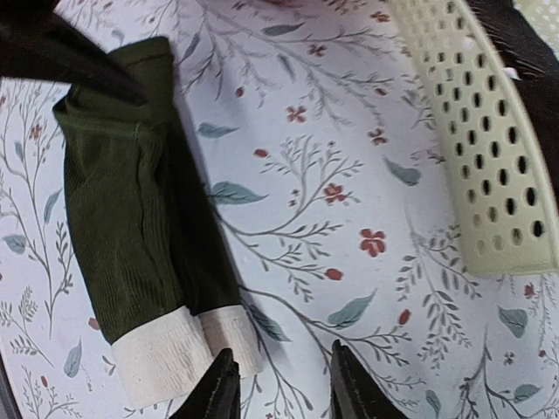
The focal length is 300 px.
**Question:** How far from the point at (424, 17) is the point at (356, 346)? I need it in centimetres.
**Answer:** Roughly 22 centimetres.

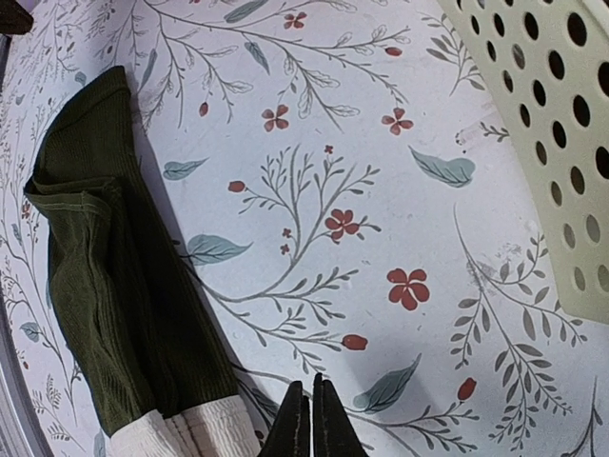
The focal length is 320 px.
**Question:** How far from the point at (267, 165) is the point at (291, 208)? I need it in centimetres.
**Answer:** Roughly 2 centimetres.

